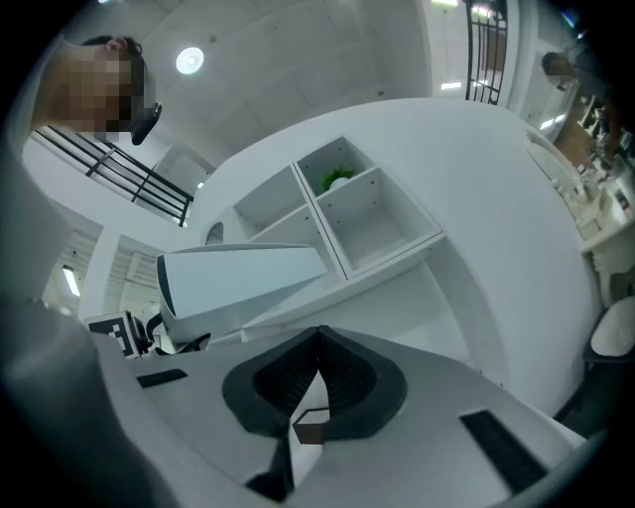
how far is it the spot at pixel <436, 145> to the shelf near <368, 218>
Answer in inches.

26.3 in.

When you look at this picture and think about how far things are from the camera, which would you say is nearer, the spot at pixel <443, 190> or the spot at pixel <251, 178>?

The spot at pixel <443, 190>.

Distance of the panel near <238, 279> from the lens in inches?

5.6 in.

